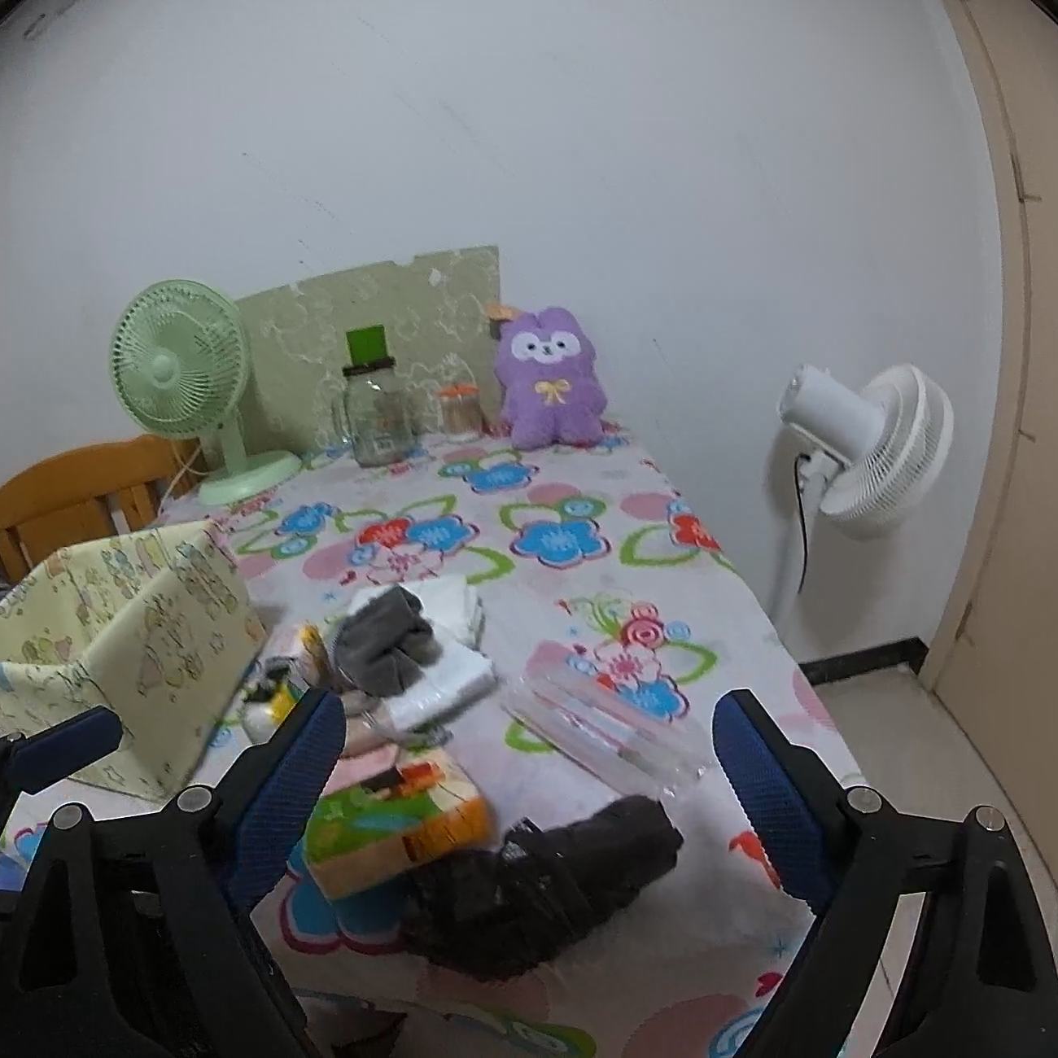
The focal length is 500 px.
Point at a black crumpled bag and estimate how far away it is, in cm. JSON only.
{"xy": [540, 872], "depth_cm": 13.7}
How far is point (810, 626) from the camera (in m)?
1.014
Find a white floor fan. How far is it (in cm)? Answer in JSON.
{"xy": [869, 452], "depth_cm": 58.8}
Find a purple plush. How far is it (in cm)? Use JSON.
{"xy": [549, 378], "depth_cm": 61.8}
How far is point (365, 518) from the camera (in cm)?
49.7
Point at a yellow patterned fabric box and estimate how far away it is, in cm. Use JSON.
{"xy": [124, 636], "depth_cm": 18.4}
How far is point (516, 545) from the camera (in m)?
0.414
